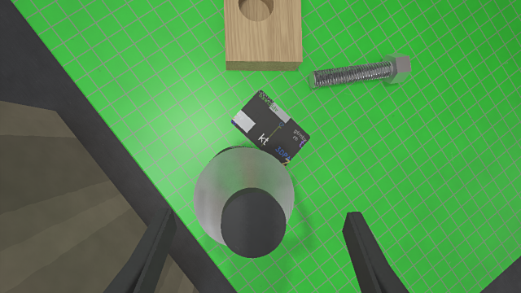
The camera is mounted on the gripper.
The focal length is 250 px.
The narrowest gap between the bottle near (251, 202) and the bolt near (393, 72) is 4.0 inches.
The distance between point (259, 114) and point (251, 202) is 7.8 inches.
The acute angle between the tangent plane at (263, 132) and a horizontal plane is 0 degrees.
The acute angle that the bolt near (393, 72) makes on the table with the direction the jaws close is 10 degrees.
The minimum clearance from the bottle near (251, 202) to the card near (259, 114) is 0.2 inches.
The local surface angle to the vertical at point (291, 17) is 90 degrees.
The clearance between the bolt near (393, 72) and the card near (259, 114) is 1.7 inches.
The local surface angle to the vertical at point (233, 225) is 90 degrees.
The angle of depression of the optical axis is 82 degrees.
